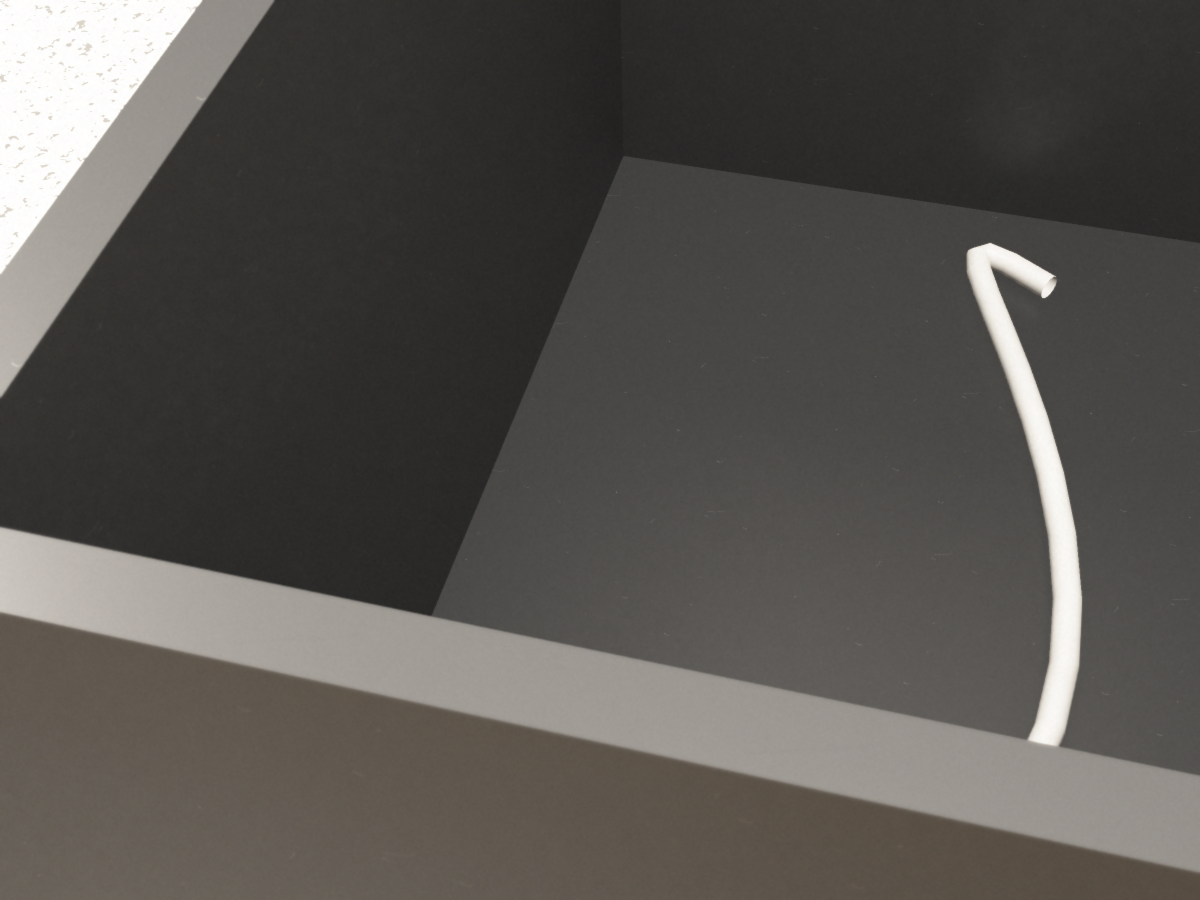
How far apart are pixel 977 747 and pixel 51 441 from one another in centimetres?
11.3

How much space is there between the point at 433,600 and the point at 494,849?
0.658 ft

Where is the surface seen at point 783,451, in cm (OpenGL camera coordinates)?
(4.3, 0.0, -41.6)

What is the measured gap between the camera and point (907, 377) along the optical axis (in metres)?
0.431

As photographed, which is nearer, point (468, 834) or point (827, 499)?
point (468, 834)

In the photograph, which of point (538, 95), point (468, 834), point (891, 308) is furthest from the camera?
point (891, 308)

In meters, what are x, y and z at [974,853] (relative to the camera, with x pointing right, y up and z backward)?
(0.034, -0.037, -0.162)

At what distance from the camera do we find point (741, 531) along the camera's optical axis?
15.73 inches

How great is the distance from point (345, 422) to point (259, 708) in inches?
5.35

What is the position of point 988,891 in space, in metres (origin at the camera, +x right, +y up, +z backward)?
(0.036, -0.041, -0.166)

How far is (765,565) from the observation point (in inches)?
15.47

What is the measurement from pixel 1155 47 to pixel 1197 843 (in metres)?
0.308

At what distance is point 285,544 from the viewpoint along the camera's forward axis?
292 millimetres

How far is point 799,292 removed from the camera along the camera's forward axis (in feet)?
1.484

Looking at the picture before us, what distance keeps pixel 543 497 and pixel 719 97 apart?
12.8cm

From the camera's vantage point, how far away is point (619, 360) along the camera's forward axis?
17.22 inches

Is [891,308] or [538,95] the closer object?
[538,95]

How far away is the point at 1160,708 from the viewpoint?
14.38 inches

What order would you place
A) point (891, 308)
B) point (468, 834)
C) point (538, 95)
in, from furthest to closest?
point (891, 308) > point (538, 95) > point (468, 834)

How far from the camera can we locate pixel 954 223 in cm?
46.9

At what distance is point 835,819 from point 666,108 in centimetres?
33.5

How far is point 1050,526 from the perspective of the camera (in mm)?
392

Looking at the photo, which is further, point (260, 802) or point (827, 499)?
point (827, 499)
